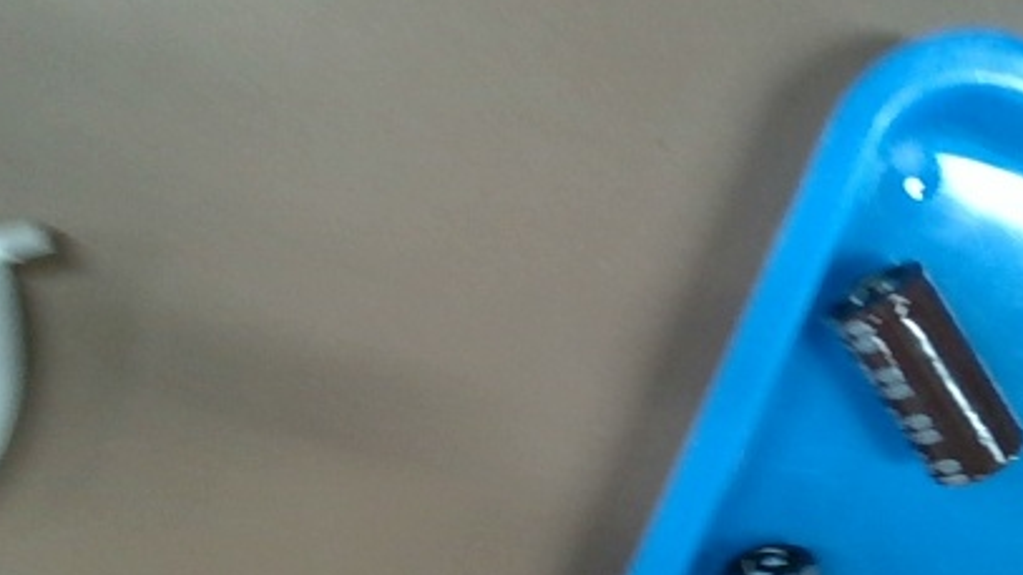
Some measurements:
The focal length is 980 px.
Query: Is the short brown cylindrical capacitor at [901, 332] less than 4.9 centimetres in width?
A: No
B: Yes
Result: B: Yes
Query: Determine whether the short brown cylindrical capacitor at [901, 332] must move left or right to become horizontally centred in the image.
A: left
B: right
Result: A: left
